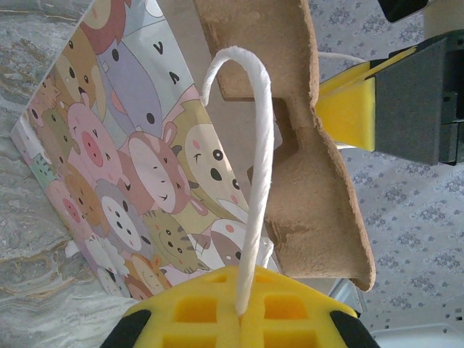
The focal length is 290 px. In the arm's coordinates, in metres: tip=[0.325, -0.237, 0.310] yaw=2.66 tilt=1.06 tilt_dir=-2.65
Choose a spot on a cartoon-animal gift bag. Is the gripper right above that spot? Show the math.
Cartoon-animal gift bag: at (114, 135)
Going straight down, the gripper lands at: (37, 281)
Gap right in the picture: about -0.016 m, ignoring height (the point only appears right of the landing spot because of the viewpoint)
Gap up in the picture: about 0.083 m
Picture right, in the arm's axes = (cos(yaw), sin(yaw)) = (cos(2.66), sin(2.66)) = (-0.886, 0.463)
Picture up, in the arm's axes = (-sin(yaw), cos(yaw)) = (-0.463, -0.886)
Move = gap right * picture right + gap up * picture up = -0.016 * (-0.886, 0.463) + 0.083 * (-0.463, -0.886) = (-0.024, -0.081) m
Goal = tip + move = (0.325, -0.237) + (-0.024, -0.081) = (0.301, -0.318) m
Length of the move = sqrt((-0.024)^2 + (-0.081)^2) = 0.084 m
Lined up (within 0.02 m)? 0.084 >= 0.02, so no
